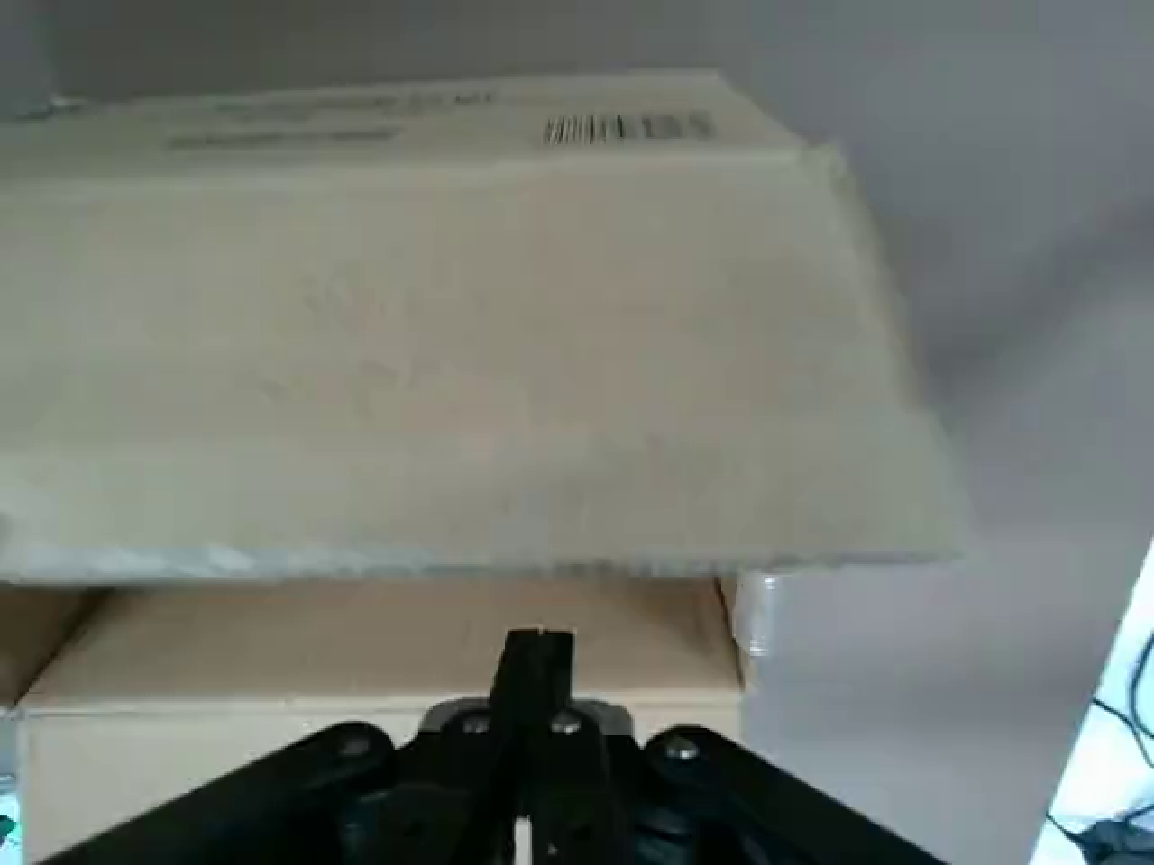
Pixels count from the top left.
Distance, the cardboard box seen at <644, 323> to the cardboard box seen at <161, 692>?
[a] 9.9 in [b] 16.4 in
[a] 9.9 in
